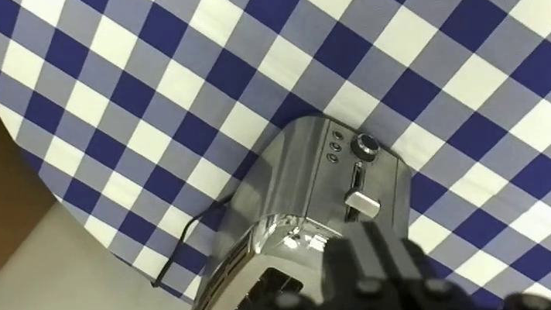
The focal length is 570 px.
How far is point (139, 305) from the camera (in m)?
1.11
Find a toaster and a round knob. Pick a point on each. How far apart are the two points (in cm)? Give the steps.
Toaster: at (325, 180), depth: about 50.9 cm
Round knob: at (363, 144), depth: about 54.5 cm
Difference in the image plane: about 5.4 cm
Depth difference = 54.5 - 50.9 = 3.6 cm
Straight-line distance = sqrt(difference in the image plane^2 + depth difference^2) = sqrt(5.4^2 + 3.6^2) = 6.5 cm
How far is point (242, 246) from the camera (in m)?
0.49
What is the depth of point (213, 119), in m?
0.62
